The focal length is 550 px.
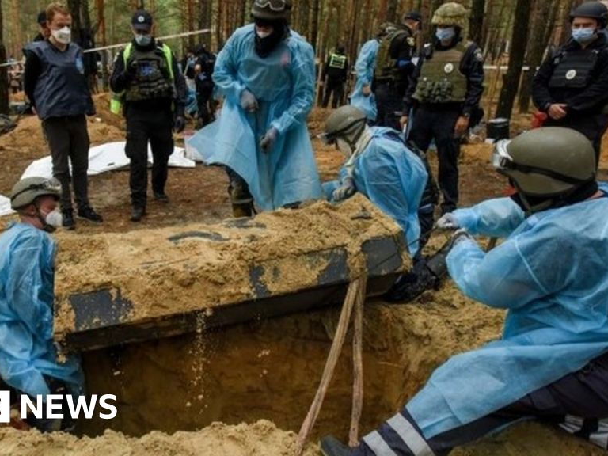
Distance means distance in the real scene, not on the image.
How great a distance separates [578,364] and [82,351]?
2.48 meters

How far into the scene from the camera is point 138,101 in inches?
207

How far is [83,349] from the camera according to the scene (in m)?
2.97

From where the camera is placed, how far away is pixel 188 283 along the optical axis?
2.97 meters

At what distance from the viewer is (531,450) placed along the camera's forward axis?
237 cm

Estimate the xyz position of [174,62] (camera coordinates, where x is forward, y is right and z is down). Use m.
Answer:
(5.50, -1.32, -1.68)

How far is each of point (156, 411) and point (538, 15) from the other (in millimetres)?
12621

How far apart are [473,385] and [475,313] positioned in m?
1.51

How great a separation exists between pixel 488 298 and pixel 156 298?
1.67 meters

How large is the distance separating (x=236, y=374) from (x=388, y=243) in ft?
4.63

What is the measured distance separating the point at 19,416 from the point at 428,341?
237cm

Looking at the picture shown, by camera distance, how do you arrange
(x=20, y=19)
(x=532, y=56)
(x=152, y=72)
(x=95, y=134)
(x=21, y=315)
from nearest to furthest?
(x=21, y=315)
(x=152, y=72)
(x=95, y=134)
(x=532, y=56)
(x=20, y=19)

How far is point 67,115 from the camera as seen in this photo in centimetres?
486

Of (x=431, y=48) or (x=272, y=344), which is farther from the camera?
(x=431, y=48)

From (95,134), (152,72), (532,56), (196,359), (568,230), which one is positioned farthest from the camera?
(532,56)

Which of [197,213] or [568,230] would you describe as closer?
[568,230]

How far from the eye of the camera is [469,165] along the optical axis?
323 inches

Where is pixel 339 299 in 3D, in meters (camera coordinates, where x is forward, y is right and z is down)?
(3.42, 0.22, 0.45)

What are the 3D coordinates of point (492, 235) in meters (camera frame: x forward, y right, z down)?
(3.02, 1.03, 0.04)

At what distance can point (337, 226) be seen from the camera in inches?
133

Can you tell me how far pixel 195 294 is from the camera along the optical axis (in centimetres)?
298

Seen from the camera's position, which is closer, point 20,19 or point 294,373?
point 294,373

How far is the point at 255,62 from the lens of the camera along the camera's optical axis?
4248 mm
